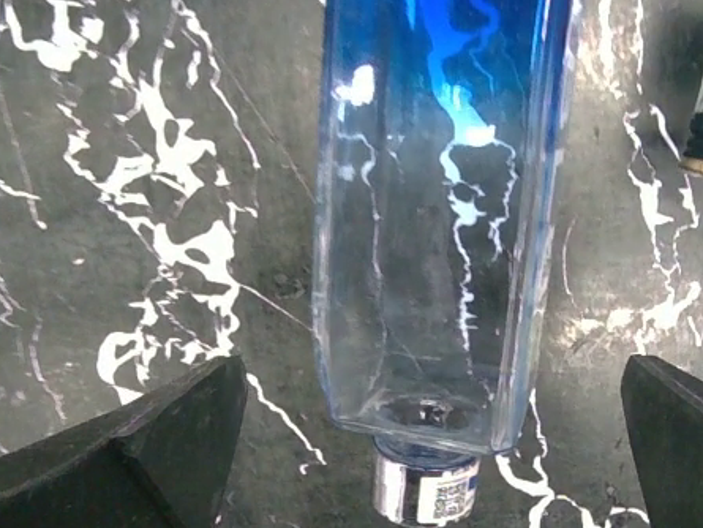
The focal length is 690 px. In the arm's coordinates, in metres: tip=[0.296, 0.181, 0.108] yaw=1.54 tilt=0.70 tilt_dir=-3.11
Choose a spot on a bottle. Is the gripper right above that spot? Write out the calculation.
Bottle: pixel (452, 10)
Going straight down, the gripper lands at: (447, 291)
Gap right in the picture ~ 0.002 m
Gap up in the picture ~ 0.093 m
Picture right, in the arm's axes = (cos(yaw), sin(yaw)) = (cos(1.54), sin(1.54)) = (0.031, 1.000)
Picture up, in the arm's axes = (-sin(yaw), cos(yaw)) = (-1.000, 0.031)
Move = gap right * picture right + gap up * picture up = 0.002 * (0.031, 1.000) + 0.093 * (-1.000, 0.031) = (-0.093, 0.005) m
Target = tip + move = (0.296, 0.181) + (-0.093, 0.005) = (0.203, 0.186) m
Distance to move = sqrt((-0.093)**2 + 0.005**2) = 0.093 m
Lined up (within 0.02 m)? 0.093 >= 0.02, so no
